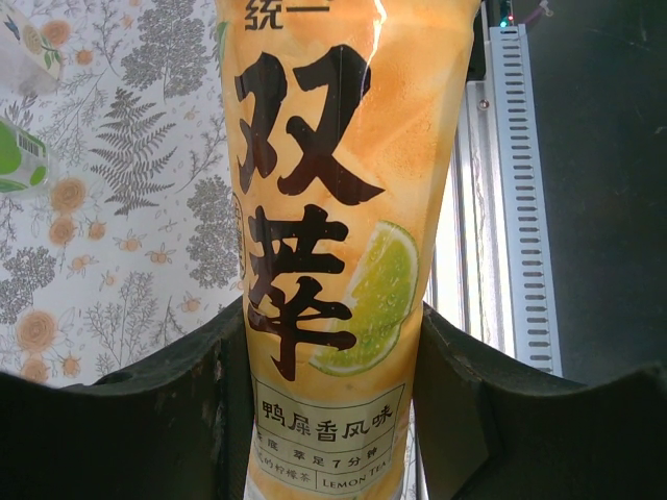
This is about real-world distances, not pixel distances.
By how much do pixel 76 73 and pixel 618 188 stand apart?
613 mm

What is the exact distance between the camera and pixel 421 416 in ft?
0.381

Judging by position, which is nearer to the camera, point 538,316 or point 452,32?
point 452,32

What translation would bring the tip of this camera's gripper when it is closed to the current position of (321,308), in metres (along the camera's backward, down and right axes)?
(0.055, -0.005, -0.003)

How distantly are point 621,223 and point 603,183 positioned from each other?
43 millimetres

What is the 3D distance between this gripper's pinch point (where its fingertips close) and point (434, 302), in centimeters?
26.4

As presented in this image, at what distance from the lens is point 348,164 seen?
0.264 feet

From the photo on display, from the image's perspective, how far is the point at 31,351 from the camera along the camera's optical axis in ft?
1.334

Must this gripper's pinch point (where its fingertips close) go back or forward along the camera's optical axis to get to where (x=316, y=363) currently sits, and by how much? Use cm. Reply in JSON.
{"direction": "back", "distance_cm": 4.9}

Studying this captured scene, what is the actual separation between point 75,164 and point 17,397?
0.495 metres

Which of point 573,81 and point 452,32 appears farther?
point 573,81

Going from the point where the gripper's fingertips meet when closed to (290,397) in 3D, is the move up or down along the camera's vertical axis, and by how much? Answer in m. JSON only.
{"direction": "down", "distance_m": 0.020}

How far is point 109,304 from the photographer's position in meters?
0.412

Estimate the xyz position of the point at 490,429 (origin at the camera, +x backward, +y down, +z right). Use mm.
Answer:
(-62, 28, 25)

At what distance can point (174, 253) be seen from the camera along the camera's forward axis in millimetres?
420

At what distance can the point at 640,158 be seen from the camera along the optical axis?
411mm

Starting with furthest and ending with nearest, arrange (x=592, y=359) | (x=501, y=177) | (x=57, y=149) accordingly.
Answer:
(x=57, y=149)
(x=501, y=177)
(x=592, y=359)

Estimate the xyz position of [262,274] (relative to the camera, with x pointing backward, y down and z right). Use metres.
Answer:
(-0.097, 0.006, -0.016)

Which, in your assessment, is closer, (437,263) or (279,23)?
(279,23)

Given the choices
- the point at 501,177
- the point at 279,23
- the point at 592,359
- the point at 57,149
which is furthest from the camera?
the point at 57,149

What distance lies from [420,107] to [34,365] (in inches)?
18.57

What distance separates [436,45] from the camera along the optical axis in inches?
2.99

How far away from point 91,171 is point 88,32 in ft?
0.610

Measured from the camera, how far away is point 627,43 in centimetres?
44.1

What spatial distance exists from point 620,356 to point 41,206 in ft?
1.985

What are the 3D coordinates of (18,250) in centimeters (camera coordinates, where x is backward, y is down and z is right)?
(-43.3, 0.0, -33.4)

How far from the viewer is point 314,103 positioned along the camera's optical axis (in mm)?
77
